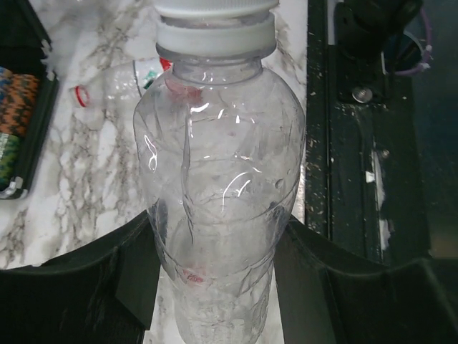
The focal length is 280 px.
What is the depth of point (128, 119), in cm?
42.3
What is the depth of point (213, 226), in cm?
8.6
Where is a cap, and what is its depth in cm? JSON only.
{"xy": [182, 13], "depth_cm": 6.2}
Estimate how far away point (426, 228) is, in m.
0.36
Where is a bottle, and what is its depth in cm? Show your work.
Position in the image: (122, 84)
Edges: (117, 66), (127, 102)
Span in pixels = √((127 - 117)² + (102 - 66)²) = 37 px
Real span ≈ 5.2 cm
Distance = focal length · real span / span in pixels = 280 · 5.2 / 37 = 39.4 cm
